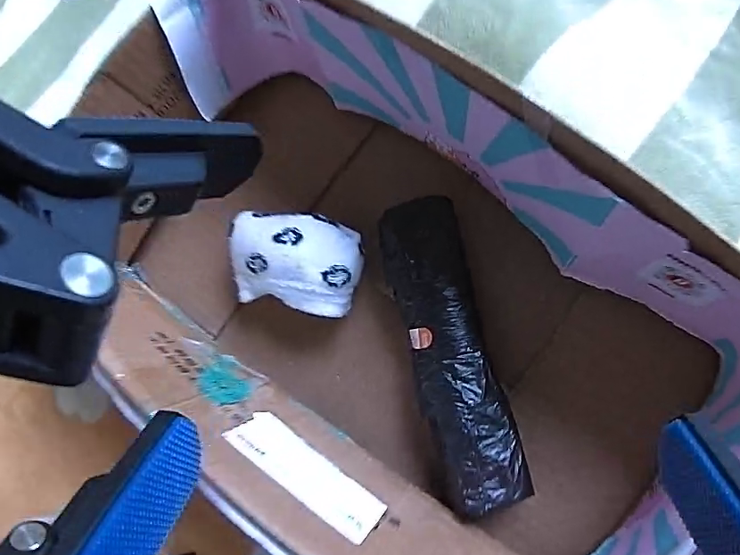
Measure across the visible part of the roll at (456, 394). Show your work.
Physical span ≈ 15.7 cm
Edge pixels: (402, 202), (491, 515)
Span in the image = √((491 - 402)² + (515 - 202)²) = 325 px
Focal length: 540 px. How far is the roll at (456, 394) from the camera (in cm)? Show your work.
Depth = focal length × physical span / span in the image = 540 × 15.7 / 325 = 26.1 cm
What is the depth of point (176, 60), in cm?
24.9
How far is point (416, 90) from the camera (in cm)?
22.8
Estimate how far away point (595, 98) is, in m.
0.273
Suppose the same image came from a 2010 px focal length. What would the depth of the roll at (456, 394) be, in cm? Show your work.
Depth = focal length × physical span / span in the image = 2010 × 15.7 / 325 = 97.1 cm
